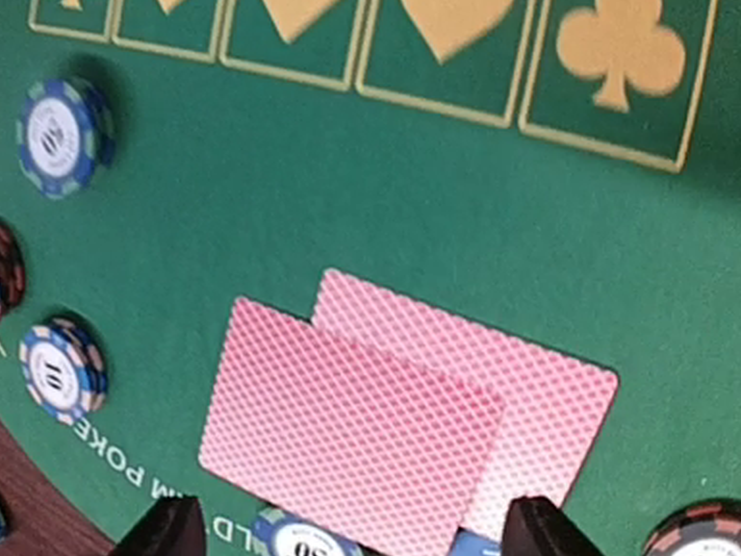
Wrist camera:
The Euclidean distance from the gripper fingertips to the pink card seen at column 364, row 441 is 0.096 metres.
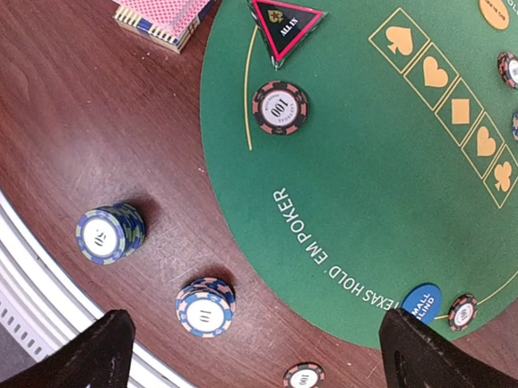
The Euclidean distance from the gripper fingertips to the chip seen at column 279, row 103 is 0.166 metres.
